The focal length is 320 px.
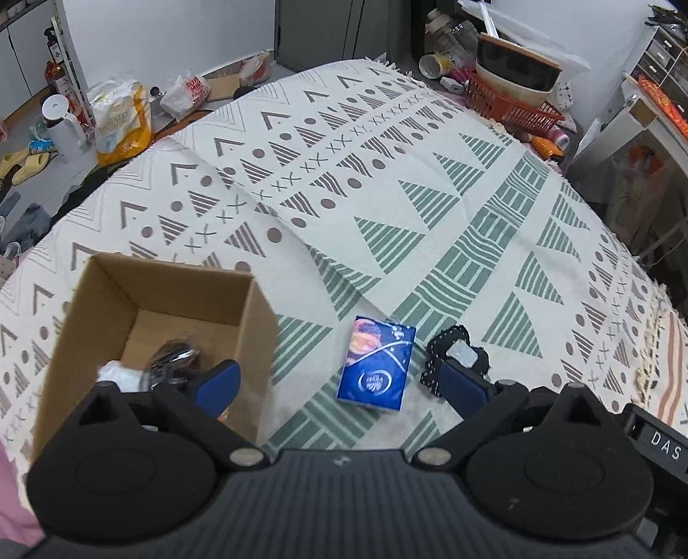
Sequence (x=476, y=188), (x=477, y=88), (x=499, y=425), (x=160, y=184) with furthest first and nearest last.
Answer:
(x=477, y=88) → (x=476, y=188) → (x=160, y=184) → (x=499, y=425)

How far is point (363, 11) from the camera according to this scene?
2.818 ft

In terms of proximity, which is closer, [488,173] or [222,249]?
[222,249]

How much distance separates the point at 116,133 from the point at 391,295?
44.31 inches

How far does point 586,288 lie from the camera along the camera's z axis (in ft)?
1.072

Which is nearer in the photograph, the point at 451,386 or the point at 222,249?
the point at 451,386

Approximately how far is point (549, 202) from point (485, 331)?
0.260 m

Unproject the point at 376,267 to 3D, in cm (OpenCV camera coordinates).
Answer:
(3.6, -2.0, 32.0)

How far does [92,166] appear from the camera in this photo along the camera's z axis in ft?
2.985

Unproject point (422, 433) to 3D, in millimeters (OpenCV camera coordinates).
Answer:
(70, 125, 247)

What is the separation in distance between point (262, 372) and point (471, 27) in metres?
0.730

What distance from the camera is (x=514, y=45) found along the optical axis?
0.343 meters

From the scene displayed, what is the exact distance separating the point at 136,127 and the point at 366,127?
3.117 feet

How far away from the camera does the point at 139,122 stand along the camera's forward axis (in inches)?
34.13

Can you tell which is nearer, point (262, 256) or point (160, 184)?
point (262, 256)

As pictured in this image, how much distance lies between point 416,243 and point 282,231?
0.142 metres

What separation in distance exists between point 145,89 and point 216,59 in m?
0.357

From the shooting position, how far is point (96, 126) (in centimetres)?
76.1

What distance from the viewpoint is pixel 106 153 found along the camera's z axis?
85.8 cm

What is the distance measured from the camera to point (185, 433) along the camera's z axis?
7.0cm

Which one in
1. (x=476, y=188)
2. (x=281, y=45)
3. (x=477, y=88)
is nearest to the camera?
(x=476, y=188)

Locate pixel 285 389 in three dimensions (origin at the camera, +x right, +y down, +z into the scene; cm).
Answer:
(-4.7, 8.7, 25.9)

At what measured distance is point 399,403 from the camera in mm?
236
